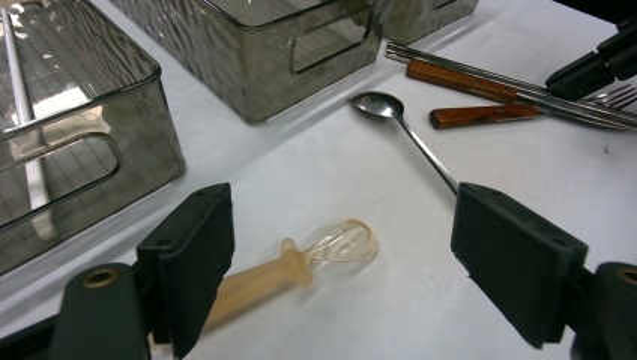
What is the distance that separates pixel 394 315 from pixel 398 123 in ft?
0.489

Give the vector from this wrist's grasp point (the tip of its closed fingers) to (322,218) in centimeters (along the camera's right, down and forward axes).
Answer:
(-0.7, 1.6, 8.8)

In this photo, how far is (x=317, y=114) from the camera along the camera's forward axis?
25.7 centimetres

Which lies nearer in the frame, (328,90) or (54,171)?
(54,171)

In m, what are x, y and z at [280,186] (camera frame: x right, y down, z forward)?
(-0.025, 0.004, 0.213)

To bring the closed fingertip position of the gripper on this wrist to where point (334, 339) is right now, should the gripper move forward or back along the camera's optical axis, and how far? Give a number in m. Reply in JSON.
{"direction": "forward", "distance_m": 0.048}

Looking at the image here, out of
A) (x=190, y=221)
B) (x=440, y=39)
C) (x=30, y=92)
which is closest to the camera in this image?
(x=190, y=221)

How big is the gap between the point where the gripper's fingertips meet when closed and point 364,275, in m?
0.085

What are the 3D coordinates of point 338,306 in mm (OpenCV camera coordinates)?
(11, 67, 172)

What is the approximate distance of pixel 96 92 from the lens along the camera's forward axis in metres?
0.241

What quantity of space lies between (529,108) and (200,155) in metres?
0.270

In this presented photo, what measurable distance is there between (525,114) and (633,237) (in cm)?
11.5

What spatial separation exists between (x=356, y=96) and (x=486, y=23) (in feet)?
0.766

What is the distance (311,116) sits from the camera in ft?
0.839

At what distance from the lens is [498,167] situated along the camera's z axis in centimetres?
24.4

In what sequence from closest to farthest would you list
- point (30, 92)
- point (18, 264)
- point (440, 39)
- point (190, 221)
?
point (190, 221)
point (18, 264)
point (30, 92)
point (440, 39)

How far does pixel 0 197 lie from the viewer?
18.3cm

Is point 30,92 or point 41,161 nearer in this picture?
point 41,161

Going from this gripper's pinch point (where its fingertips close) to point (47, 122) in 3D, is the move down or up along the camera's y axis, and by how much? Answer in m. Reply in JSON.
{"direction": "up", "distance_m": 0.030}

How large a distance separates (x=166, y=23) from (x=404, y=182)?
22.0 cm

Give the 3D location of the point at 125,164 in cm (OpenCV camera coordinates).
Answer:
(-10.0, -0.8, 16.8)

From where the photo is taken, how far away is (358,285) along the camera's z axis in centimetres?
17.9

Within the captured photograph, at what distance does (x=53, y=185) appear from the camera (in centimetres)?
19.1

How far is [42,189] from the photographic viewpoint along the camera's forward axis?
0.596 feet

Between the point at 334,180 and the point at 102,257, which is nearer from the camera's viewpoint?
the point at 102,257

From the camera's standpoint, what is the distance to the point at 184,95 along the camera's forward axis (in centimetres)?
25.3

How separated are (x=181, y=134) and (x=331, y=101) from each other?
11.9 cm
